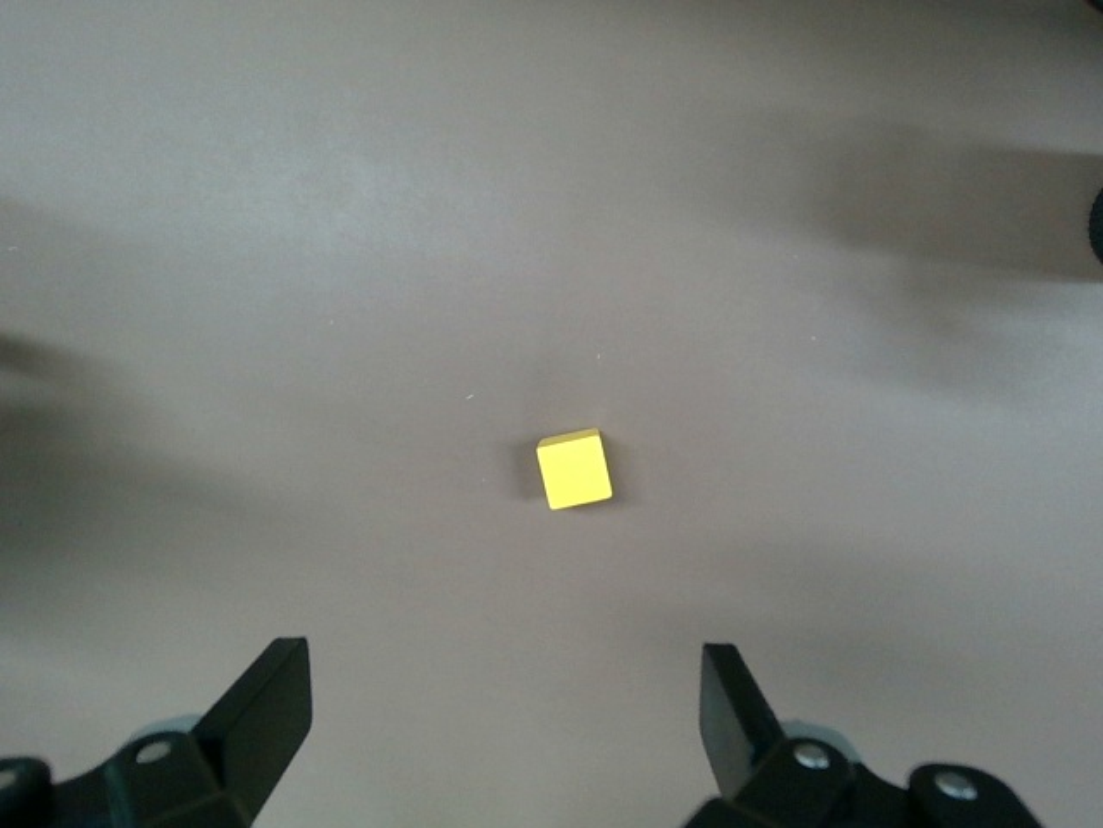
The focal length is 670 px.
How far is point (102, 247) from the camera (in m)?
0.555
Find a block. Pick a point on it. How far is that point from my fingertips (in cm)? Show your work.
Where the fingertips would meet: at (511, 659), depth ≈ 16.4 cm
Block: at (574, 471), depth ≈ 51.1 cm
Forward = object depth - fingertip depth = 51.1 - 16.4 = 34.7 cm
Right of the fingertips ≈ 2.5 cm
Down from the fingertips ≈ -1.8 cm
Distance = sqrt(forward^2 + right^2 + down^2) = sqrt(34.7^2 + 2.5^2 + (-1.8)^2) = 34.8 cm
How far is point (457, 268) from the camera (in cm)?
54.4
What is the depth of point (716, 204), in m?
0.530
